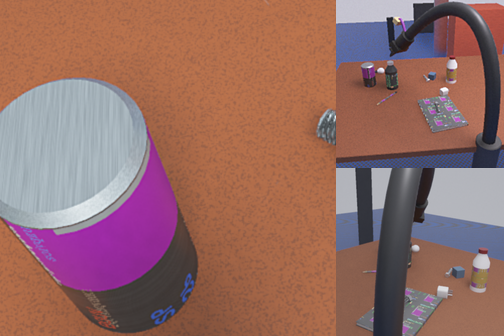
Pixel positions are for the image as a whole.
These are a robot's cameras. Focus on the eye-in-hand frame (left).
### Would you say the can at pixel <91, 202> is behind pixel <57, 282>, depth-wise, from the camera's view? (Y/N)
N

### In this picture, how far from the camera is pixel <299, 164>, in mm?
Close to 382mm.

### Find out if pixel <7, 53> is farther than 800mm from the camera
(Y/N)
N

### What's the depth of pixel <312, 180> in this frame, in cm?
I'd estimate 37.5cm.

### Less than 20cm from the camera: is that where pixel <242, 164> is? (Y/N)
N

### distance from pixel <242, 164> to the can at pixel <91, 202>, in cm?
Somewhere around 15.3cm.

